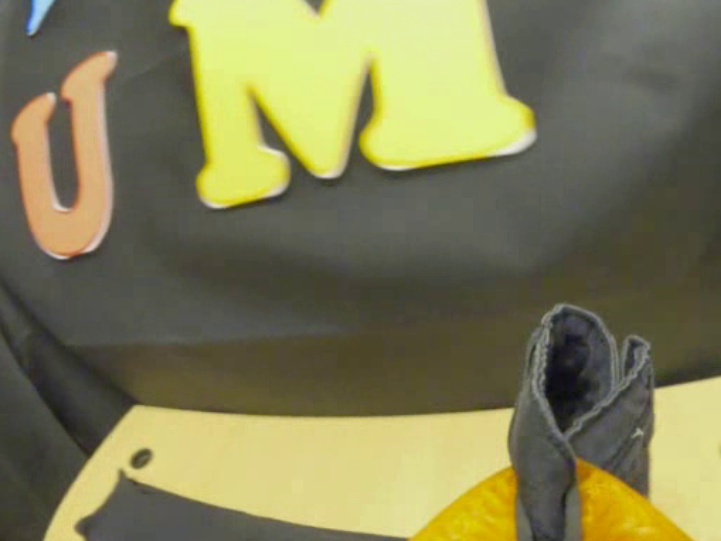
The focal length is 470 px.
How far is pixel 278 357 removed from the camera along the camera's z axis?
56.2 centimetres

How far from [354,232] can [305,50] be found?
20.7 centimetres

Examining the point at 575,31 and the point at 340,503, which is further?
the point at 340,503

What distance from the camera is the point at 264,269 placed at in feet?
1.636

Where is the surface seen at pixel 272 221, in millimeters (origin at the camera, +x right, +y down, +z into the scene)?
(-95, -56, 469)

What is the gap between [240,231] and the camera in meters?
0.491

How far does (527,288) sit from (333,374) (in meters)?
0.275

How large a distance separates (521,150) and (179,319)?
496 mm

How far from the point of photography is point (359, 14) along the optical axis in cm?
35.3

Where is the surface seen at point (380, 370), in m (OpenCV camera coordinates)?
(0.019, 0.133, 0.530)

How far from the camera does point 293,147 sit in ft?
1.401

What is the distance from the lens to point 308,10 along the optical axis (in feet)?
1.210

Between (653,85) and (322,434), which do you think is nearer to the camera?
(653,85)

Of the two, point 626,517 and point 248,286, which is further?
point 248,286

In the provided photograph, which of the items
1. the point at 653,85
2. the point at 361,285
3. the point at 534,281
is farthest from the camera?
the point at 361,285

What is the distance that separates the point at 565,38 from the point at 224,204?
38.4 cm

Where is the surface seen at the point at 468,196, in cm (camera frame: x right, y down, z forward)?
(9.3, -7.5, 38.7)

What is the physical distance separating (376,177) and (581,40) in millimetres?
227

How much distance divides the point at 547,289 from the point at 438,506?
287mm

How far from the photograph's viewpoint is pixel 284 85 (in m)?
0.405

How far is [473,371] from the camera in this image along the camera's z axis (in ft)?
1.641

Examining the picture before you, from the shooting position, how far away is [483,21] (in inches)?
12.63

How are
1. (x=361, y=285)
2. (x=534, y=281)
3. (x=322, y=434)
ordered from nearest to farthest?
(x=534, y=281) → (x=361, y=285) → (x=322, y=434)
